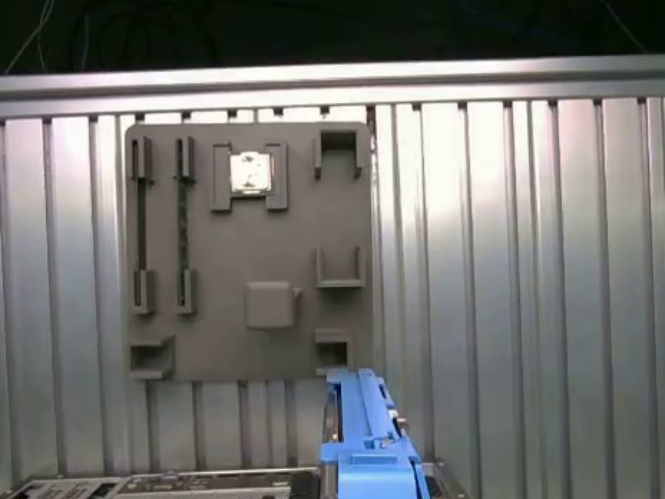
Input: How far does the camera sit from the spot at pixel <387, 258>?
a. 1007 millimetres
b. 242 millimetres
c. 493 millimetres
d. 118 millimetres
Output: c
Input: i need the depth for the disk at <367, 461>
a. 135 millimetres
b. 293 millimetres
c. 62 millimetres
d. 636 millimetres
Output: a
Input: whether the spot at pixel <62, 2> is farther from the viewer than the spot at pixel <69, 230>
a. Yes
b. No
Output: a
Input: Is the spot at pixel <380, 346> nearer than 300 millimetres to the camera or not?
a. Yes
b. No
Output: b
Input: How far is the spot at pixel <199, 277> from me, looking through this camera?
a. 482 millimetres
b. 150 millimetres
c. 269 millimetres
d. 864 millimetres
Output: a
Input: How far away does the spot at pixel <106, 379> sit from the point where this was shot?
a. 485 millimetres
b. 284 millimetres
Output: a
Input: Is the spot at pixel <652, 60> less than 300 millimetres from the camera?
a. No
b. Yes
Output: a
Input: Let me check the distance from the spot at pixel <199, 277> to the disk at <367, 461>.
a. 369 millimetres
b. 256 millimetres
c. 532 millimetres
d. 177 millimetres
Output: a
